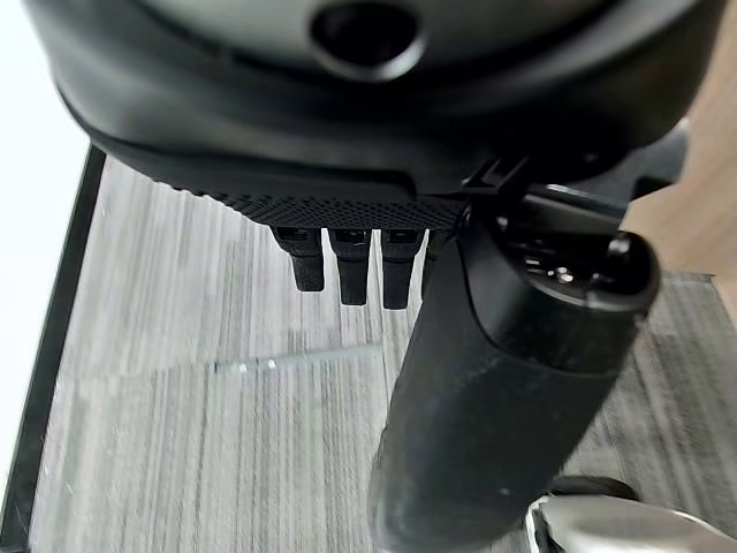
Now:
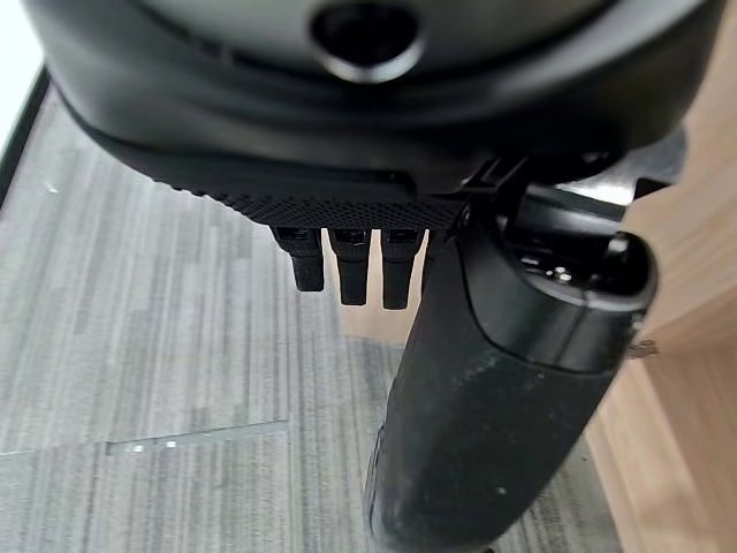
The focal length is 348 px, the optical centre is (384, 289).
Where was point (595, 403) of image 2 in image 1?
on the gripper
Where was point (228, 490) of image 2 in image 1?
[328, 408]
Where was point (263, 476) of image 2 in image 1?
[361, 396]
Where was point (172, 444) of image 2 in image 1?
[272, 364]
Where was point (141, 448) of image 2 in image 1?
[245, 368]
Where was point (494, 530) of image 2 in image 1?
on the gripper
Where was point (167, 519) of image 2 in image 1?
[273, 433]
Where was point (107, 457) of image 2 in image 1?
[216, 376]
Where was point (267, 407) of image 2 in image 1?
[360, 329]
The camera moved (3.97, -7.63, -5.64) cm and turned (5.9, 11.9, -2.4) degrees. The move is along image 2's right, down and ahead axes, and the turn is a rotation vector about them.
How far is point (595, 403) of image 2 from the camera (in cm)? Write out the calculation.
Match in image 1: it moves with the camera, so can't triangulate
Depth by eye ≈ 6.5 cm
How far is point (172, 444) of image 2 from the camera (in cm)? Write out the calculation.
Match in image 1: (272, 364)
Lens distortion: small
Corrected for the turn = (272, 364) rotated by (-5.9, -11.9, 2.4) degrees = (176, 405)
Shift in y = 405 − 444 = -39 px
Pixels from centre = 405 − 289 = 116 px
Depth = (focal length × move down − pixels from centre × move ahead) / shift = (348 × (-7.63) − 116 × (-5.64)) / (-39) = (-2655.24 − (-654.24)) / (-39) = -2001 / (-39) = 51.3 cm
